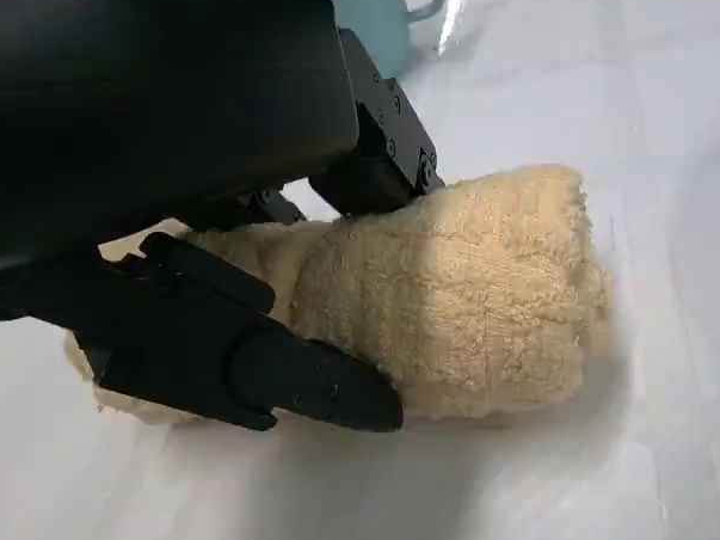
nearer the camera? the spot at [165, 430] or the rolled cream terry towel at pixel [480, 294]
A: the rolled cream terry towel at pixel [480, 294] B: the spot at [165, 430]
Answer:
A
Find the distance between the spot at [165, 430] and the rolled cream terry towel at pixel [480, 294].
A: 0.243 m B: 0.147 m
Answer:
B
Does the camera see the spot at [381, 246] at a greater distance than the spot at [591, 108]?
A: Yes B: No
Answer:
B
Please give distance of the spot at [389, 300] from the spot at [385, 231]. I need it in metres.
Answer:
0.018 m
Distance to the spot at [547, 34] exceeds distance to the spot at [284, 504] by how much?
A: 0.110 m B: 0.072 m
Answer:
A
